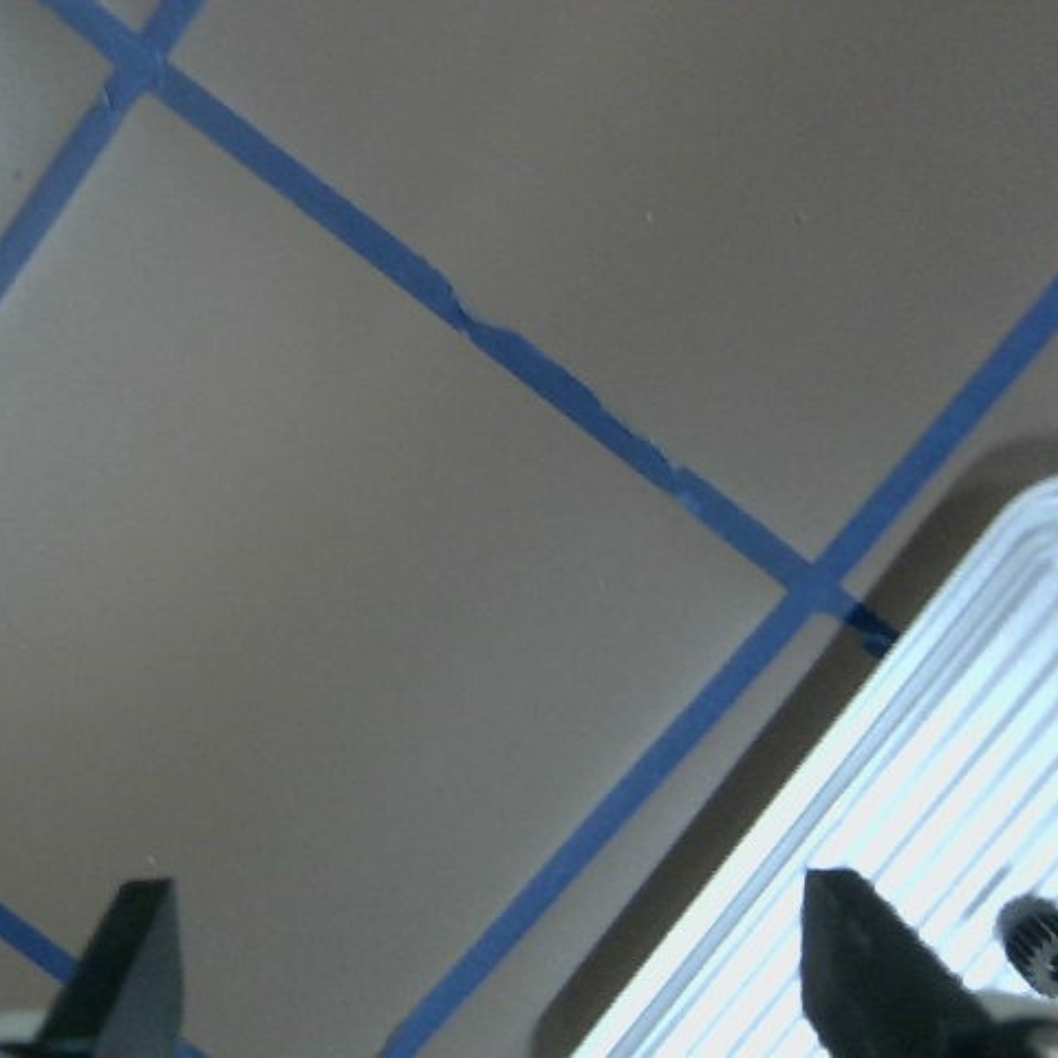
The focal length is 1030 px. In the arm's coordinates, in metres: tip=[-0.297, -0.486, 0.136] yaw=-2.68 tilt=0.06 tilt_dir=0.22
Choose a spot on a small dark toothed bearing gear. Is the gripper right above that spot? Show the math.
Small dark toothed bearing gear: at (1056, 959)
Going straight down, the gripper lands at: (477, 676)
Gap right in the image ≈ 0.165 m
Gap up in the image ≈ -0.083 m
Image right, in the arm's axes = (cos(yaw), sin(yaw)) = (cos(-2.68), sin(-2.68)) = (-0.895, -0.445)
Image up, in the arm's axes = (-sin(yaw), cos(yaw)) = (0.445, -0.895)
Move = gap right * image right + gap up * image up = 0.165 * (-0.895, -0.445) + (-0.083) * (0.445, -0.895) = (-0.185, 0.001) m
Goal = tip + move = (-0.297, -0.486) + (-0.185, 0.001) = (-0.482, -0.485) m
Length of the move = sqrt((-0.185)^2 + 0.001^2) = 0.185 m
Lined up (within 0.02 m)? 0.185 >= 0.02, so no
